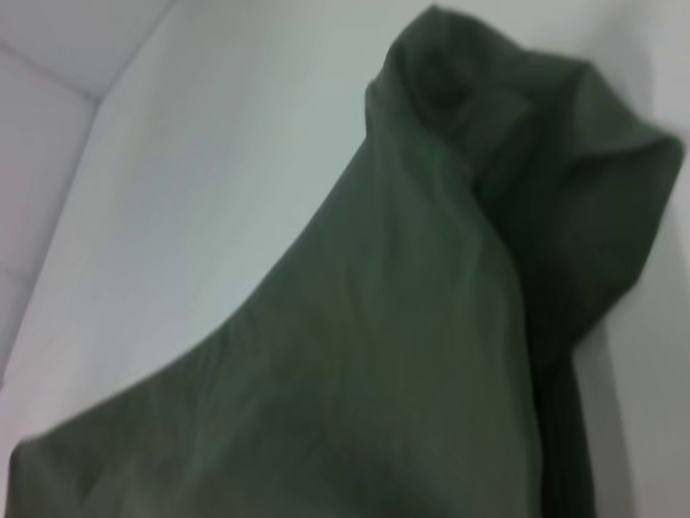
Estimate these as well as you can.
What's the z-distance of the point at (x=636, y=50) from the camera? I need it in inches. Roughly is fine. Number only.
12

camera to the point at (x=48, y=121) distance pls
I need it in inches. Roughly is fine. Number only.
49

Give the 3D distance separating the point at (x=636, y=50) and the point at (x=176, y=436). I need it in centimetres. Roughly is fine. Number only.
33

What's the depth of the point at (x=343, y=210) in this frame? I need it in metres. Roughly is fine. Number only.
0.42

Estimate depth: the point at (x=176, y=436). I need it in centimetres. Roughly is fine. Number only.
46

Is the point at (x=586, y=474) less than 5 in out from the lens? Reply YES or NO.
NO

